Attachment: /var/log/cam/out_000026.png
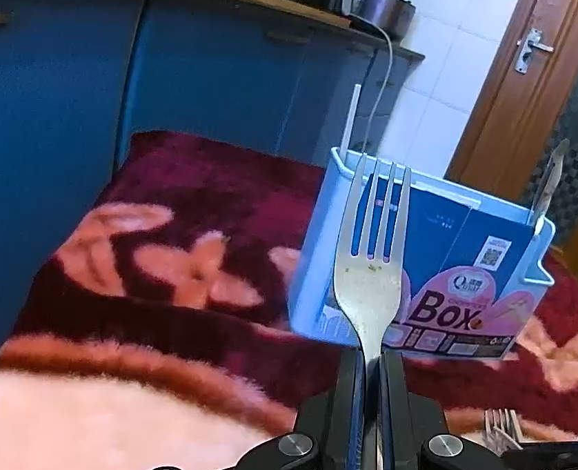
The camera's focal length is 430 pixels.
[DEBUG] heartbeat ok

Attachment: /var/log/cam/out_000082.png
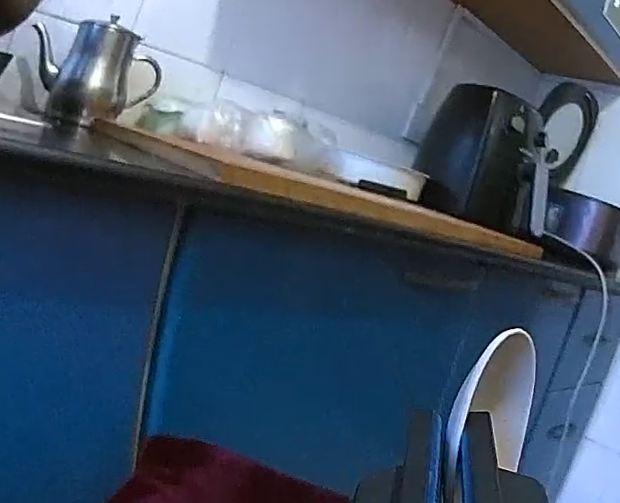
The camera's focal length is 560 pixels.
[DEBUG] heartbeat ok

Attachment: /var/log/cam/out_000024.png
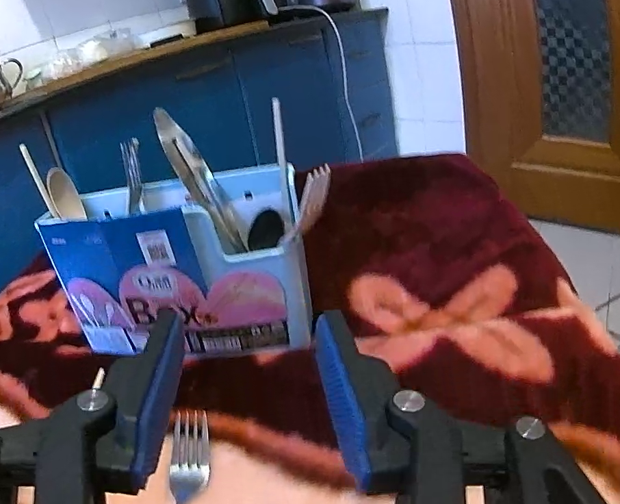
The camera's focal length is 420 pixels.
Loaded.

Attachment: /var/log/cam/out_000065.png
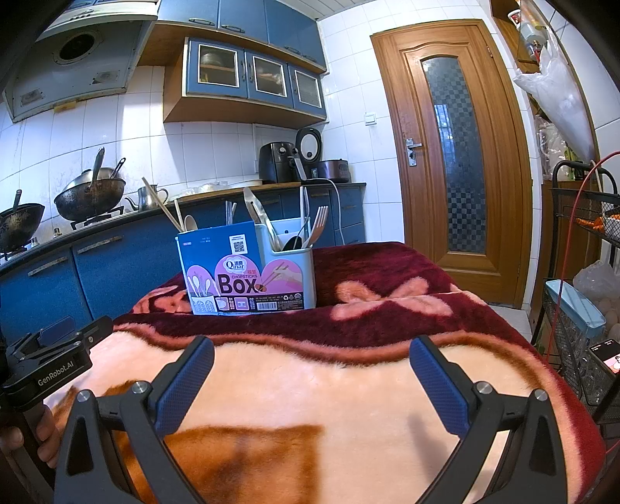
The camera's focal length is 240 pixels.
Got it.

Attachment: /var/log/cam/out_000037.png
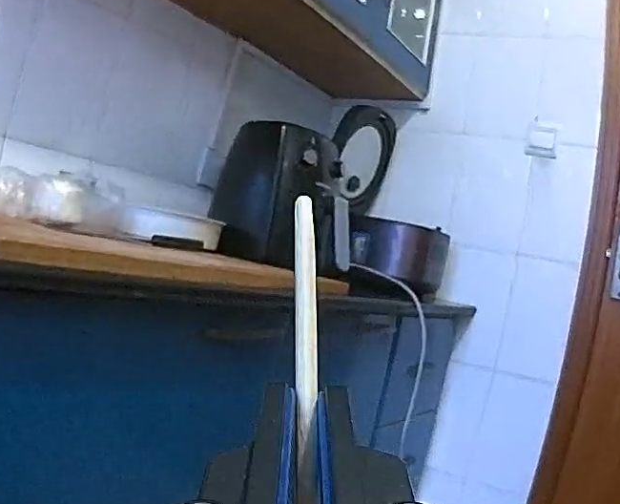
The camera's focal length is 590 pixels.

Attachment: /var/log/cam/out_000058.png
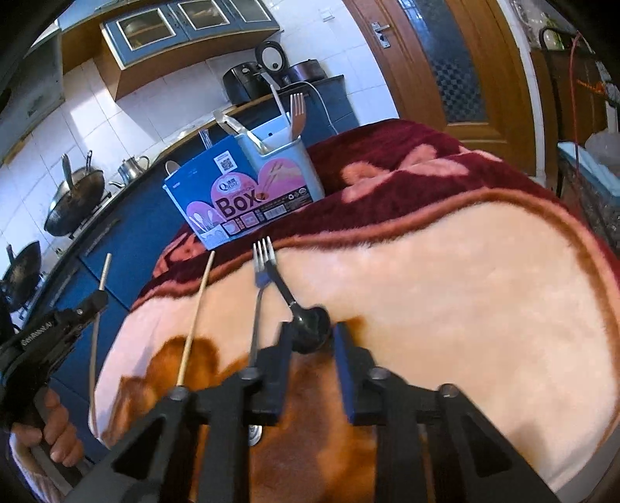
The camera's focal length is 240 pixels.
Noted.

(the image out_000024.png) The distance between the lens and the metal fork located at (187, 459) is 21.5 centimeters.
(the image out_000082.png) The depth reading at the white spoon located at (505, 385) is 12.4 centimeters.
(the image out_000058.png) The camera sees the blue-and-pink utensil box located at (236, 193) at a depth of 26.2 centimeters.
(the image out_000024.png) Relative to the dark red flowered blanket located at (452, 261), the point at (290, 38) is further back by 68.3 centimeters.
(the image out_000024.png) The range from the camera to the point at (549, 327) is 25.6 centimeters.
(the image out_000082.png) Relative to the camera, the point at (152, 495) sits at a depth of 33.6 centimeters.
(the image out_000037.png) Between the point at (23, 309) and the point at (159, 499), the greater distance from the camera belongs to the point at (159, 499).
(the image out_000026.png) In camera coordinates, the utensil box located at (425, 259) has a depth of 25.3 centimeters.
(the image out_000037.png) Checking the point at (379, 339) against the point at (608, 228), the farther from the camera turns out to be the point at (608, 228).
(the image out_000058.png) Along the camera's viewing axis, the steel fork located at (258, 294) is 19.0 centimeters out.
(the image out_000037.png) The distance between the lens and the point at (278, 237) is 110.2 centimeters.
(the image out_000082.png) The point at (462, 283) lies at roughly 74.8 centimeters from the camera.
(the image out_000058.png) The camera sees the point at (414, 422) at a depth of 5.4 centimeters.
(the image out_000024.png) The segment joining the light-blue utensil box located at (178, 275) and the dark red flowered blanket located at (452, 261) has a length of 22.3 centimeters.
